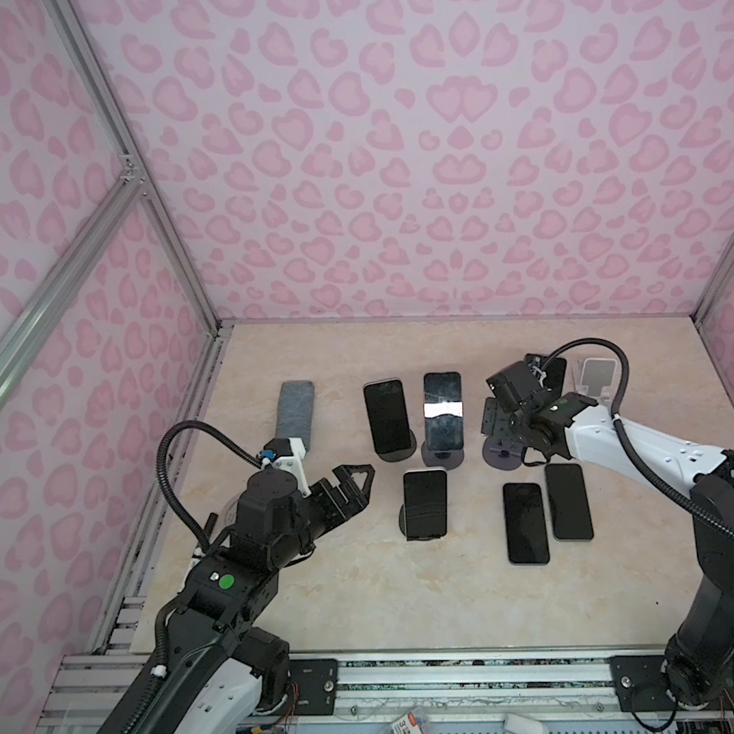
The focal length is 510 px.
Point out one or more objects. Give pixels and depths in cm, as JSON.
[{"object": "green-edged black phone", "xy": [566, 482], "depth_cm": 94.8}, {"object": "black front phone stand", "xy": [408, 538], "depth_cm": 86.1}, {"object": "purple-edged phone with glare", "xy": [443, 408], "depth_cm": 94.4}, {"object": "phone on left rear stand", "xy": [386, 403], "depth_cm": 91.3}, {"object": "black left rear stand", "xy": [398, 455], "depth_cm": 100.2}]
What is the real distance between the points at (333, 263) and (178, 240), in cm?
31.7
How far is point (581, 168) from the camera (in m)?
0.984
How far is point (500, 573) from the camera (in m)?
0.855
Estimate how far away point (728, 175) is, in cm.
98.9
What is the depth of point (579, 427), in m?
0.625
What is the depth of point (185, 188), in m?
0.991
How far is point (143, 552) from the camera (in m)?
0.904
